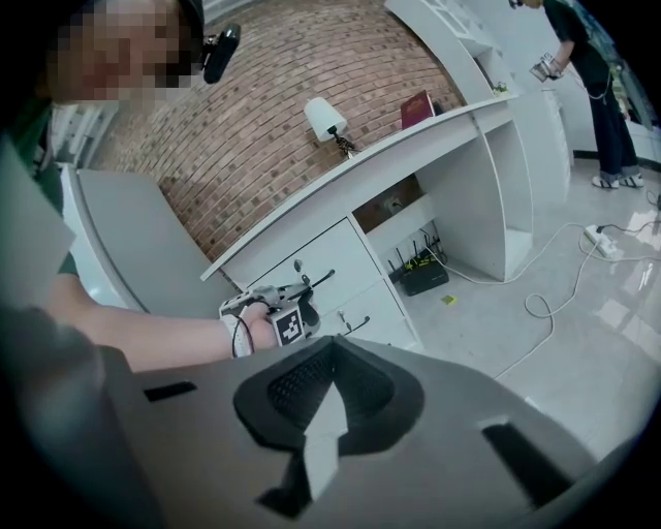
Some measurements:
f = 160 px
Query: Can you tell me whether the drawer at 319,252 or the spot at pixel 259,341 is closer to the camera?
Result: Pretty sure it's the spot at pixel 259,341.
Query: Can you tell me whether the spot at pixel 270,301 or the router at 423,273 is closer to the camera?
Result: Pretty sure it's the spot at pixel 270,301.
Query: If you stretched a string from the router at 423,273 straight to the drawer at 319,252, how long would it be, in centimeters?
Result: Estimated: 78.1 cm.
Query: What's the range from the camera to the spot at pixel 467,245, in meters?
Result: I'd say 0.658 m.
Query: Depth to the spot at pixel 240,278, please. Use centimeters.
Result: It's about 33.5 cm away.
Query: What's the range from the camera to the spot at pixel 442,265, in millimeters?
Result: The spot at pixel 442,265 sits about 836 mm away.
